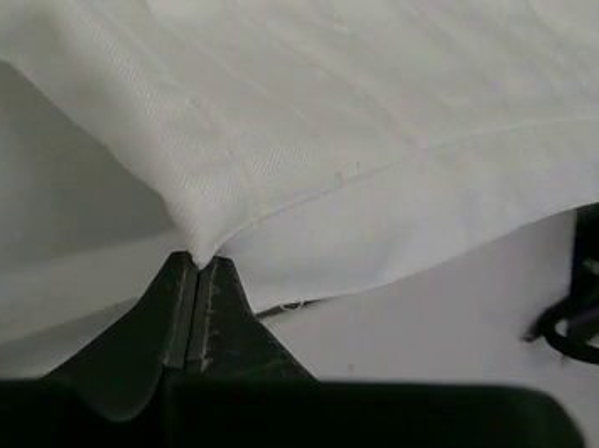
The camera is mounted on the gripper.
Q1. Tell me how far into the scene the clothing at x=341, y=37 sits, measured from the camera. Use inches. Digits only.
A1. 10.6

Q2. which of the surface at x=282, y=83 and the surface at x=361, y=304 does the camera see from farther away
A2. surface at x=361, y=304

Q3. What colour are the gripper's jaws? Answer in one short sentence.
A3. The gripper's jaws are black.

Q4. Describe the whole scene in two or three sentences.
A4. A dark gripper at the bottom of the view is pinching the corner of a piece of pale fabric with a stitched seam. The fabric spreads across the upper part of the photo above a plain, light surface. Part of a dark object with a curved, cord-like loop shows at the right edge.

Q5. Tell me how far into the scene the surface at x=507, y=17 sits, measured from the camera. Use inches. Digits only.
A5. 12.9

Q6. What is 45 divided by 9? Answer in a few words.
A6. It is five.

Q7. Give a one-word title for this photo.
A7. Gripping

